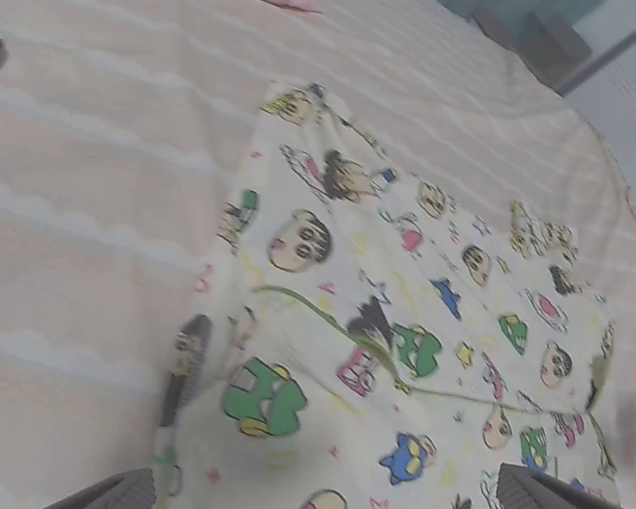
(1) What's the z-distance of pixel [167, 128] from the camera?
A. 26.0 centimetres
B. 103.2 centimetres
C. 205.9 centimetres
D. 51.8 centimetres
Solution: A
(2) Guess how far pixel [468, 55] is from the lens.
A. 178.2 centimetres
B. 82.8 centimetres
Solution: B
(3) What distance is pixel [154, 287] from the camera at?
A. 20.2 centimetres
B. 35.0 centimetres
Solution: A
